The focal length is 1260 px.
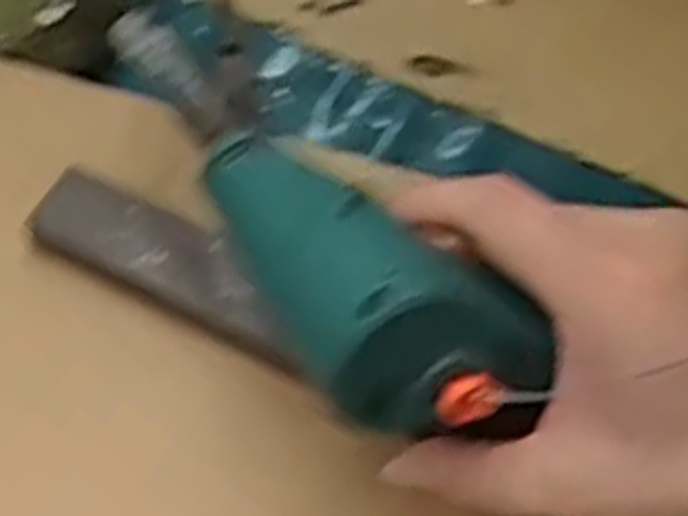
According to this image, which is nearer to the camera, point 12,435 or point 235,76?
point 12,435

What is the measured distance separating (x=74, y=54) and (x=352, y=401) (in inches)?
10.32

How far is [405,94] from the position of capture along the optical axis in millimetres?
531

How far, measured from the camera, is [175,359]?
0.41m

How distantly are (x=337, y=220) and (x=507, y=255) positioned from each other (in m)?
0.05

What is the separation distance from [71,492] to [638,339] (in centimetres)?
17.6

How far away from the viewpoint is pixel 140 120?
45.7 centimetres

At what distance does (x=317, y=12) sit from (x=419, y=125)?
7.4 cm

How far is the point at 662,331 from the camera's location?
33.5 centimetres

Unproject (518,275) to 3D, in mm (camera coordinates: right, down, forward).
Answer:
(46, 5, 347)

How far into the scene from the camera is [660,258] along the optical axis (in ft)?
1.14

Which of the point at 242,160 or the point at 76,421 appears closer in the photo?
the point at 242,160

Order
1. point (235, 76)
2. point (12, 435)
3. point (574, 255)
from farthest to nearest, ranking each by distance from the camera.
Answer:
1. point (235, 76)
2. point (12, 435)
3. point (574, 255)

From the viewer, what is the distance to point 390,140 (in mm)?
519

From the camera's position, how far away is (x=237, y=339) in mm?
407

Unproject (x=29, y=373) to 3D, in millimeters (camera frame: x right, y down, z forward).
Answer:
(-103, 38, 406)

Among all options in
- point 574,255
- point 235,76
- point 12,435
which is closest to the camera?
point 574,255

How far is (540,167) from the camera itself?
52.9 cm

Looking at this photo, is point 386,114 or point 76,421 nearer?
point 76,421

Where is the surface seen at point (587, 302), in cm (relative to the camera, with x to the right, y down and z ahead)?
(6.3, 1.1, 34.0)

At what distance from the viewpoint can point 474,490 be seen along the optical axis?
373 millimetres

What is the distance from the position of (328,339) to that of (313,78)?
24.6 centimetres

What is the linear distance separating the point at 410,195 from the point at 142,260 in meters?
0.11
